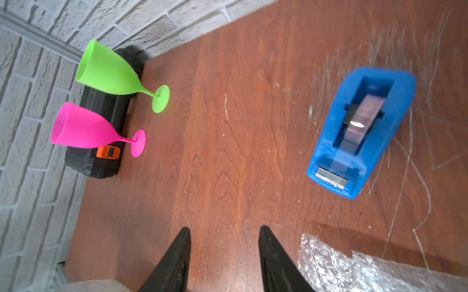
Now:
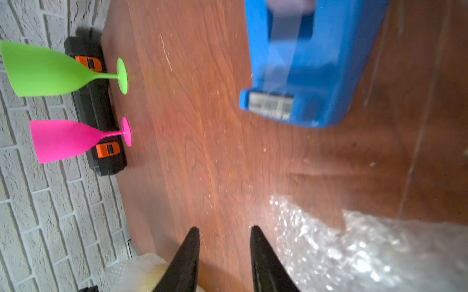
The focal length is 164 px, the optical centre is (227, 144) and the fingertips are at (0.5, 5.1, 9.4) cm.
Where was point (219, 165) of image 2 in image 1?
[251, 203]
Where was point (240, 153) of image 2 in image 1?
[275, 198]
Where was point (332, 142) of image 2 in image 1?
[348, 208]
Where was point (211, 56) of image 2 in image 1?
[271, 128]
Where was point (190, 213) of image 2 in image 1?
[199, 239]
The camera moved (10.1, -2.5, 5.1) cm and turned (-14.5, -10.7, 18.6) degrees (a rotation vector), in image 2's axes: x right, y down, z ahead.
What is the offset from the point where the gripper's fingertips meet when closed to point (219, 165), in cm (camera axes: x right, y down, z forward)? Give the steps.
In image 1: (251, 203)
Lens distortion: small
With the camera's turn undone = (251, 203) rotated by (14.5, 10.7, -18.6) degrees = (292, 146)
Disparity in x = 292 - 219 = 73 px
Pixels from centre = 292 - 227 = 65 px
Depth = (focal length × move right - pixels from centre × move ahead) / disparity = (164 × 10.1 - 65 × 5.1) / 73 = (1656.4 - 331.5) / 73 = 1324.9 / 73 = 18.1 cm
Right of the camera = (x - centre x) × depth / focal length = (219 - 227) × 18.1 / 164 = -0.9 cm
Down from the camera = (y - centre y) × depth / focal length = (165 - 144) × 18.1 / 164 = 2.3 cm
From the fingertips = (right, down, depth) - fingertips = (-0.9, 2.3, 18.1) - (0.5, 5.1, 9.4) = (-1.4, -2.8, 8.7) cm
Would the fingertips close on that exact spot? no
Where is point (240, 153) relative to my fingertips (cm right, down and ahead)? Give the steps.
In image 1: (275, 198)
Lens distortion: small
With the camera's turn undone = (275, 198) rotated by (14.5, 10.7, -18.6) degrees = (317, 134)
Disparity in x = 317 - 240 = 77 px
Pixels from centre = 317 - 227 = 90 px
Depth = (focal length × move right - pixels from centre × move ahead) / disparity = (164 × 10.1 - 90 × 5.1) / 77 = (1656.4 - 459) / 77 = 1197.4 / 77 = 15.6 cm
Right of the camera = (x - centre x) × depth / focal length = (240 - 227) × 15.6 / 164 = 1.2 cm
Down from the camera = (y - centre y) × depth / focal length = (153 - 144) × 15.6 / 164 = 0.9 cm
From the fingertips = (right, down, depth) - fingertips = (1.2, 0.9, 15.6) - (0.5, 5.1, 9.4) = (0.7, -4.2, 6.2) cm
Would the fingertips close on that exact spot? no
